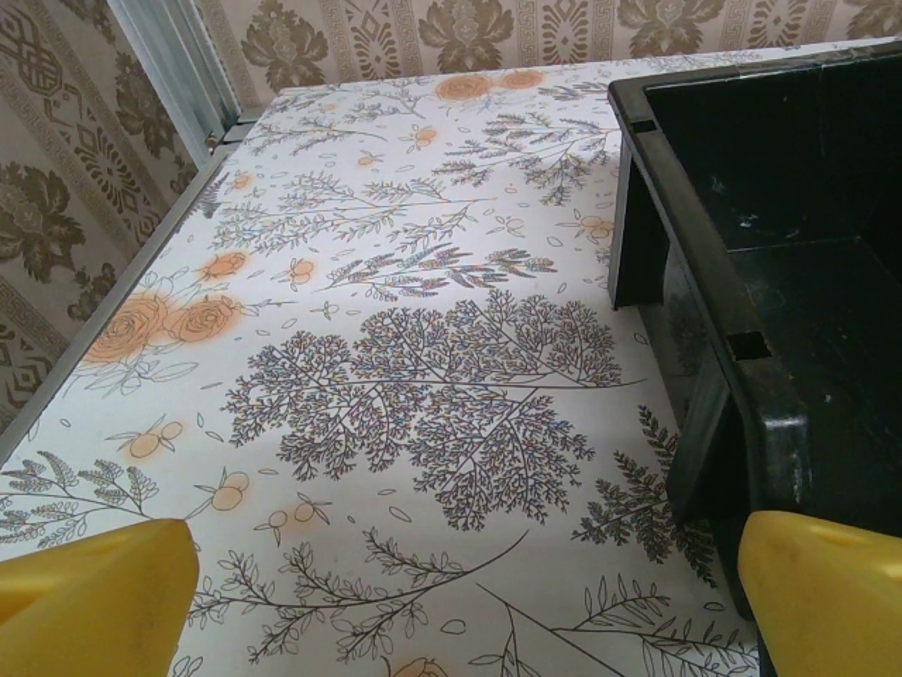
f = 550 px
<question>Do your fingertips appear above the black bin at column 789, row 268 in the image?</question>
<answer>no</answer>
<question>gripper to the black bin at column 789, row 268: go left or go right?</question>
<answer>right</answer>
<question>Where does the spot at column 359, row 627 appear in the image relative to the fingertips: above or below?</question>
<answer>below</answer>
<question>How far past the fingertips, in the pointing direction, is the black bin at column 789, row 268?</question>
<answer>0.146 m</answer>
